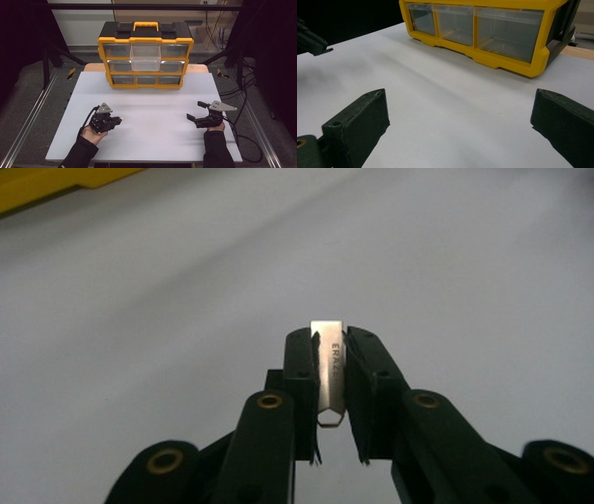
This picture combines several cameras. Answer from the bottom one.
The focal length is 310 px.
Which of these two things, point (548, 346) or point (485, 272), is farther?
point (485, 272)

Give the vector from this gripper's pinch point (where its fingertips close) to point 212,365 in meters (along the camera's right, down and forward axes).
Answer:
(-0.060, 0.010, 0.066)

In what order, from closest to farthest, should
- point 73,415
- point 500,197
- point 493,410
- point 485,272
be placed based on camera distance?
point 73,415, point 493,410, point 485,272, point 500,197

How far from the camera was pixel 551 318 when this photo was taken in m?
0.219

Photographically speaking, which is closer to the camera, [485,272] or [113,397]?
[113,397]

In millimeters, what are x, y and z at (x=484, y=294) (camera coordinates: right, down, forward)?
(138, -31, 223)

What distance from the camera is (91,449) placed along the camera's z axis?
15.3 cm

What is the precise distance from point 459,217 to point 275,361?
0.667 ft

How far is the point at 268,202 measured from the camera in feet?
0.794

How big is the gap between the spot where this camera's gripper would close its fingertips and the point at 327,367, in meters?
0.020

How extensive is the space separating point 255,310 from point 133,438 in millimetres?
100

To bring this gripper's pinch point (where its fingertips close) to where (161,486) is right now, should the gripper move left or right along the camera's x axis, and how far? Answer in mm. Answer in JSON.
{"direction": "left", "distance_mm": 33}

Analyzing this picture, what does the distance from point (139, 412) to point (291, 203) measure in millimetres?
187

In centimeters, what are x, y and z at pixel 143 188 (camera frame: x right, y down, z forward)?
(-12.0, -11.6, 23.5)

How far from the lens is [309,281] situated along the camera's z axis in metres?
0.213

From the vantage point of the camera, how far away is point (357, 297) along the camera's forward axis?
0.211 m

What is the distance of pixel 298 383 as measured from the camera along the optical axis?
3.04 inches

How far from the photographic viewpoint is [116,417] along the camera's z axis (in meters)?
0.161

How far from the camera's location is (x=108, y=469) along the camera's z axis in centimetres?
15.0

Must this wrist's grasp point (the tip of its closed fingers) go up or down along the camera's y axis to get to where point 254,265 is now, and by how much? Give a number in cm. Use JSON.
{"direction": "up", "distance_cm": 5.7}

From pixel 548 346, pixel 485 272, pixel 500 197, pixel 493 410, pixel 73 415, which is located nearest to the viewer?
pixel 73 415

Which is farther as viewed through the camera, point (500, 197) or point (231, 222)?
point (500, 197)

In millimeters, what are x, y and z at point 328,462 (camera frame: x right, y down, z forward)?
(17, 68, 162)

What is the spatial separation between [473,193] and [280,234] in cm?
18.4

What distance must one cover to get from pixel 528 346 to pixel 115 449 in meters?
0.263

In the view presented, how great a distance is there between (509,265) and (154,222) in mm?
274

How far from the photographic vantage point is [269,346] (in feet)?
0.617
